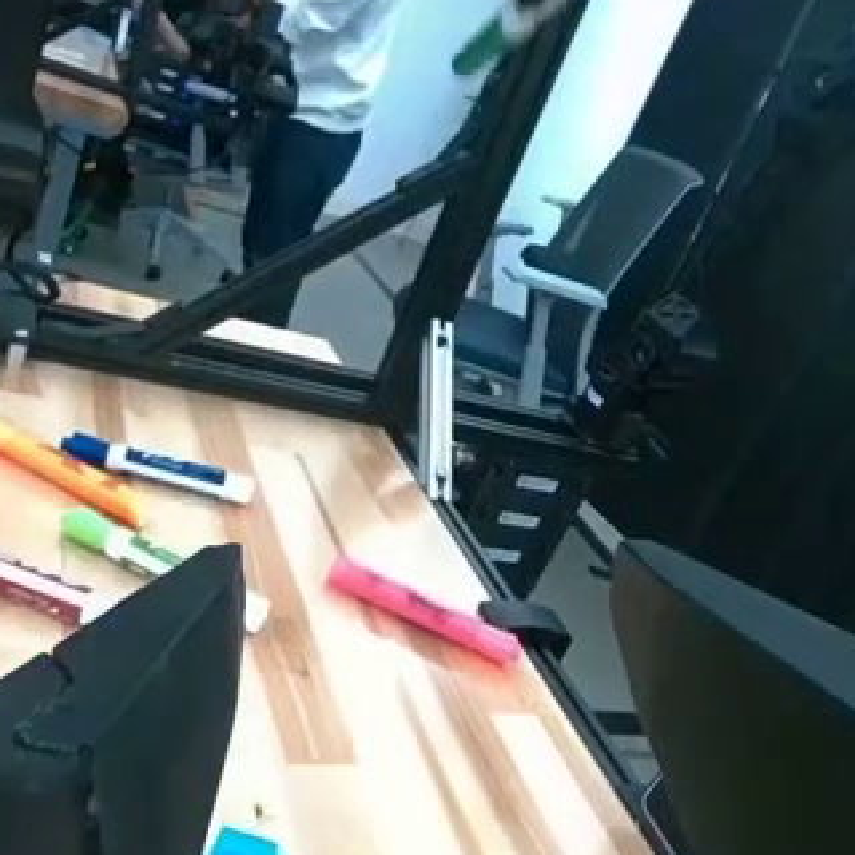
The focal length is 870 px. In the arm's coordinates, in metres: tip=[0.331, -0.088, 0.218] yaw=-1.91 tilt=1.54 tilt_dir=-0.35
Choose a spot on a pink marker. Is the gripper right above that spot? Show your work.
Pink marker: pixel (356, 578)
Spot straight below the gripper: below the picture
Error right in the picture ≈ 0.050 m
Error up in the picture ≈ 0.353 m
Picture right, in the arm's axes = (cos(yaw), sin(yaw)) = (cos(-1.91), sin(-1.91)) = (-0.333, -0.943)
Picture up, in the arm's axes = (-sin(yaw), cos(yaw)) = (0.943, -0.333)
Move = error right × picture right + error up × picture up = 0.050 × (-0.333, -0.943) + 0.353 × (0.943, -0.333) = (0.316, -0.165) m
New position = tip + move = (0.331, -0.088) + (0.316, -0.165) = (0.647, -0.253) m
Distance to move = √(0.316² + (-0.165)²) = 0.356 m
Lined up (within 0.02 m)? 0.356 ≥ 0.02, so no
